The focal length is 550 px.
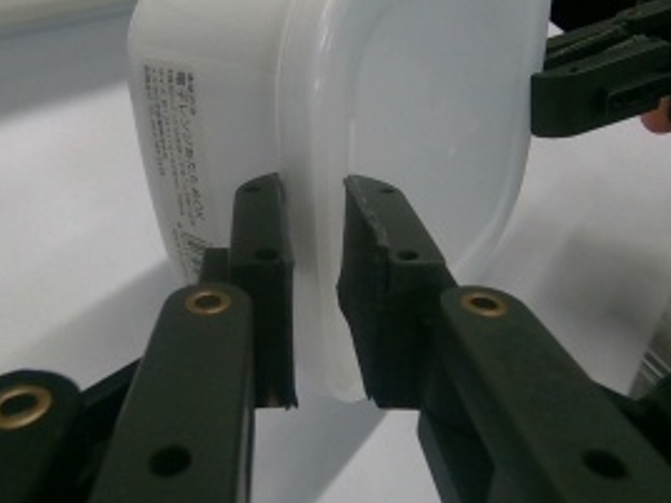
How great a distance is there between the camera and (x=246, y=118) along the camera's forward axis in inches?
4.53

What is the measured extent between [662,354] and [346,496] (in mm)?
212

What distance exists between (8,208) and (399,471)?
167 mm

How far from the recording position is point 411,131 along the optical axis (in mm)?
154

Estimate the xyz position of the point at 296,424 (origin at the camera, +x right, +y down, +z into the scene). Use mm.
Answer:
(-14, 59, 187)

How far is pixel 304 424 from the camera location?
0.189 meters

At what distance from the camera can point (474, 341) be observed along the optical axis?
0.067 metres

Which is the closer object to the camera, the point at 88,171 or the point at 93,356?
the point at 93,356

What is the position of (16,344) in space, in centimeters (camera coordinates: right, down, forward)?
(-9.9, 2.9, 16.0)

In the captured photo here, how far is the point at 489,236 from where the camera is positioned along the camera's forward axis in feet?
0.692

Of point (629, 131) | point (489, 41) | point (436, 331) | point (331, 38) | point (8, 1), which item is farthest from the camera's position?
point (629, 131)

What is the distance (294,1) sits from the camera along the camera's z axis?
0.336 ft

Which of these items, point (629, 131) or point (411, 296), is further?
point (629, 131)

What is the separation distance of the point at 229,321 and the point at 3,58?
22.0 centimetres

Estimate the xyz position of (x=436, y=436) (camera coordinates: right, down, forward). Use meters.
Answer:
(0.014, 0.026, 0.080)

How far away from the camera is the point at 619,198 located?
14.53 inches

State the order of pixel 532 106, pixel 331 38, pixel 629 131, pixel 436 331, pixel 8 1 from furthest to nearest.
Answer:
pixel 629 131 → pixel 8 1 → pixel 532 106 → pixel 331 38 → pixel 436 331

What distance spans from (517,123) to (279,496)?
14.8cm

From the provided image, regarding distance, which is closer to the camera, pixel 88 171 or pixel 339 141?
pixel 339 141

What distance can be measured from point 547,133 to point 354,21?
0.377ft

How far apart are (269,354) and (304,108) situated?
47 mm

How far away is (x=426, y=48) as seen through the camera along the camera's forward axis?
0.468 ft

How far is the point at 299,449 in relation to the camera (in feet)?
0.599
